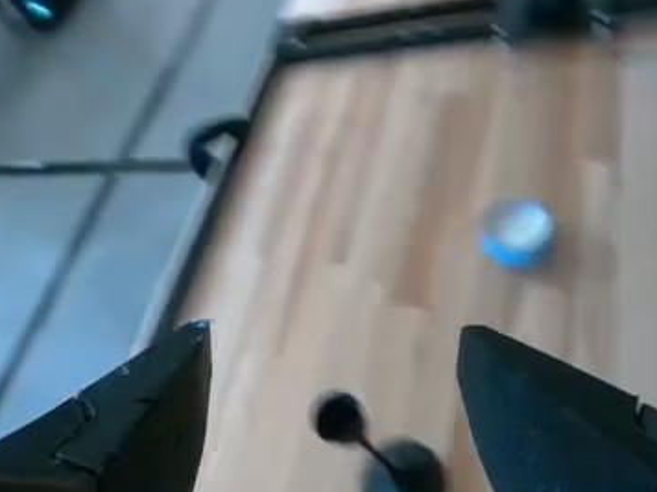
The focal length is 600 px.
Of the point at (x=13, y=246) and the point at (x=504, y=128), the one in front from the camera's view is the point at (x=504, y=128).
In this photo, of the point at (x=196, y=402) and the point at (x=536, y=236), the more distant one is the point at (x=536, y=236).
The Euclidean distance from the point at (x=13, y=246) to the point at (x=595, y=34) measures 234cm.
